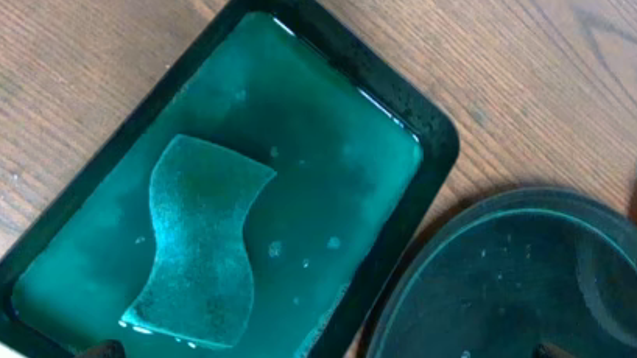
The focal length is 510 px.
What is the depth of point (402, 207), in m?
0.376
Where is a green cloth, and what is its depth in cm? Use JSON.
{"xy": [200, 246], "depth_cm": 31.9}
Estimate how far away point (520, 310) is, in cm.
40.3
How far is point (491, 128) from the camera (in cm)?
42.8
